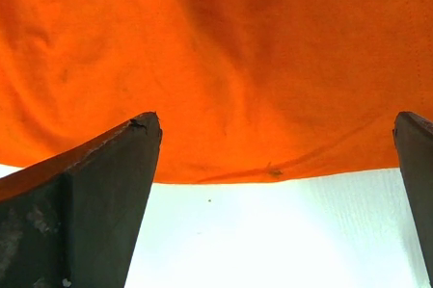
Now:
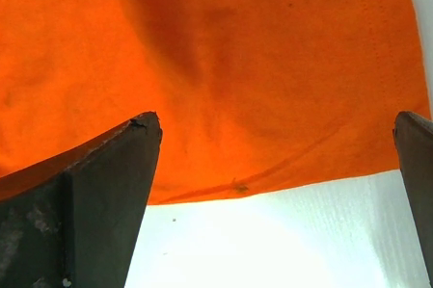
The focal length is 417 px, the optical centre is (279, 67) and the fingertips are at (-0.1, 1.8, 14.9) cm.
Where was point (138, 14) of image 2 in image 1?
[188, 0]
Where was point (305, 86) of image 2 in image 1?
[343, 76]
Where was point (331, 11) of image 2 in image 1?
[373, 3]
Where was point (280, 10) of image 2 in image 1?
[323, 0]
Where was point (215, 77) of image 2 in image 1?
[257, 63]
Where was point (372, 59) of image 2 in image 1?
[411, 52]
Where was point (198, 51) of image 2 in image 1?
[242, 37]
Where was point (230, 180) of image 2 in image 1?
[266, 164]
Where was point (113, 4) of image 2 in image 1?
out of view
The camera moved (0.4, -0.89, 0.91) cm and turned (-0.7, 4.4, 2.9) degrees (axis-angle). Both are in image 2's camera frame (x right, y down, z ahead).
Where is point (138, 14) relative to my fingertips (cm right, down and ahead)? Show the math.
In image 1: (188, 0)
Lens distortion: small
Corrected for the turn = (188, 0) rotated by (0.7, -4.4, -2.9) degrees = (150, -1)
Disparity in y = -1 - 14 = -15 px
Pixels from centre = -1 - 67 = -68 px
Depth = (focal length * move down - pixels from centre * move ahead) / disparity = (417 * (-0.89) - (-68) * 0.91) / (-15) = (-371.13 - (-61.88)) / (-15) = -309.25 / (-15) = 20.6 cm
Right of the camera = (x - centre x) * depth / focal length = (138 - 279) * 20.6 / 417 = -7.0 cm
Down from the camera = (y - centre y) * depth / focal length = (14 - 67) * 20.6 / 417 = -2.6 cm
Offset = (right, down, depth) - fingertips = (-7.0, -2.6, 20.6) - (-0.1, 1.8, 14.9) = (-6.9, -4.4, 5.7) cm
Is that point where the fingertips would close? no
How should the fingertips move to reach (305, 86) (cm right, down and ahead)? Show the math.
In image 1: (343, 76)
Lens distortion: small
Corrected for the turn = (343, 76) rotated by (0.7, -4.4, -2.9) degrees = (311, 68)
Disparity in y = 68 - 86 = -18 px
Pixels from centre = 68 - 67 = 1 px
Depth = (focal length * move down - pixels from centre * move ahead) / disparity = (417 * (-0.89) - 1 * 0.91) / (-18) = (-371.13 - 0.91) / (-18) = -372.04 / (-18) = 20.7 cm
Right of the camera = (x - centre x) * depth / focal length = (305 - 279) * 20.7 / 417 = 1.3 cm
Down from the camera = (y - centre y) * depth / focal length = (86 - 67) * 20.7 / 417 = 0.9 cm
Offset = (right, down, depth) - fingertips = (1.3, 0.9, 20.7) - (-0.1, 1.8, 14.9) = (1.4, -0.9, 5.8) cm
Is that point where the fingertips would close? no
